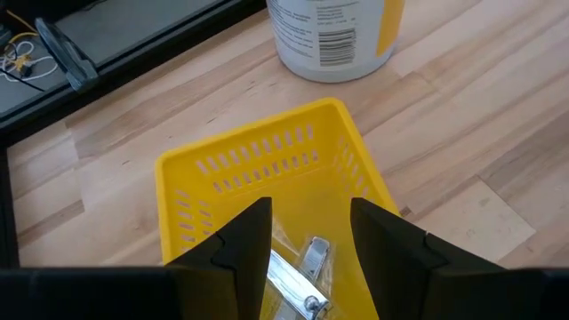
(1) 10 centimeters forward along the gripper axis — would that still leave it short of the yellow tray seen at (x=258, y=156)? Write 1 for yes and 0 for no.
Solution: 0
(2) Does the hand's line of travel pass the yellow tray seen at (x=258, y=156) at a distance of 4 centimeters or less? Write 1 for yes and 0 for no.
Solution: 1
